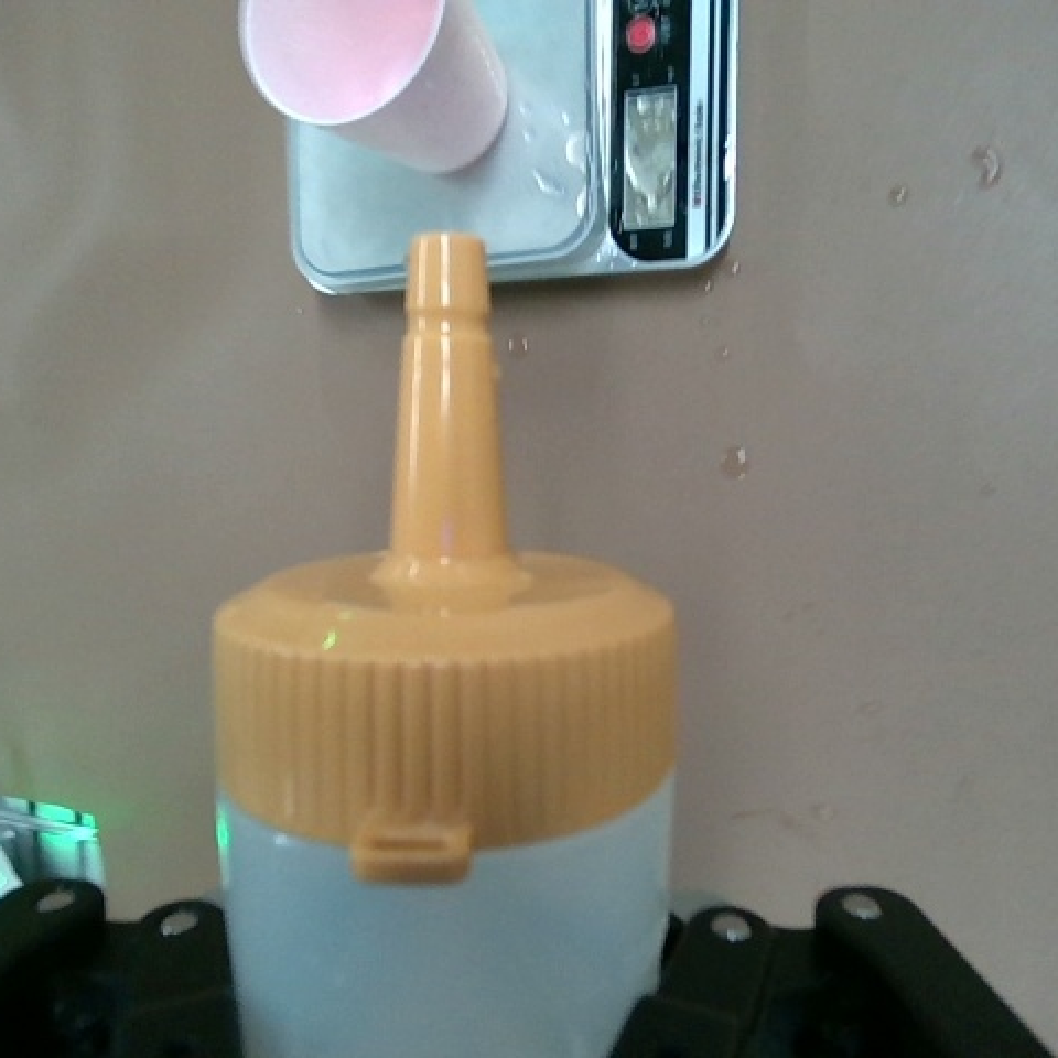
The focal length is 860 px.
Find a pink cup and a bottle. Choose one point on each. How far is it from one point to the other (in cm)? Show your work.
Pink cup: pixel (397, 76), depth: about 28.1 cm
Bottle: pixel (448, 704), depth: about 7.4 cm
Difference in the image plane: about 17.1 cm
Depth difference = 28.1 - 7.4 = 20.7 cm
Distance = sqrt(difference in the image plane^2 + depth difference^2) = sqrt(17.1^2 + 20.7^2) = 26.8 cm
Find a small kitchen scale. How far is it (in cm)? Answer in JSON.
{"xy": [605, 177], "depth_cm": 35.2}
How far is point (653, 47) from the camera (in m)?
0.347
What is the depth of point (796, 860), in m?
0.368
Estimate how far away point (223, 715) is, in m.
0.083
